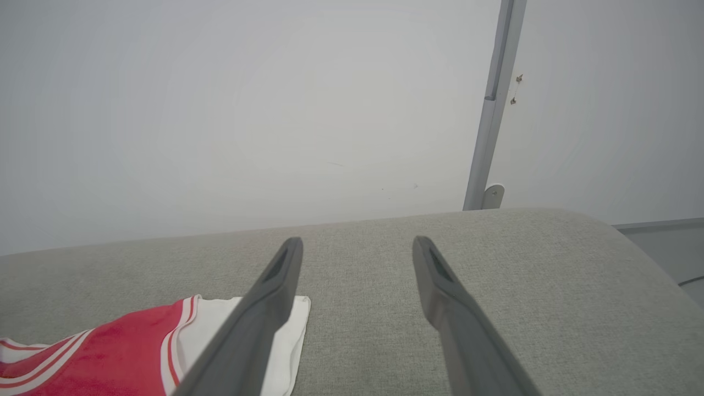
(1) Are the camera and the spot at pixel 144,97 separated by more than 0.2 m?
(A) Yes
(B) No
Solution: (A) Yes
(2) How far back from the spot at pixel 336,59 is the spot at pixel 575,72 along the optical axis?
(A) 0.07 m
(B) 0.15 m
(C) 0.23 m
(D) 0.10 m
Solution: (A) 0.07 m
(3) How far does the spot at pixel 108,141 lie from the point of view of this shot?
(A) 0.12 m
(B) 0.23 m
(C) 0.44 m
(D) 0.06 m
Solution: (C) 0.44 m
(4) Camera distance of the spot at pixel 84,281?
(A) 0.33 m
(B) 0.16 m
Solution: (A) 0.33 m
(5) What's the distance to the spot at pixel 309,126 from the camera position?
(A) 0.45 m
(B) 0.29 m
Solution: (A) 0.45 m
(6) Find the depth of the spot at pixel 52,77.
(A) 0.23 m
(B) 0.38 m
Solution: (B) 0.38 m
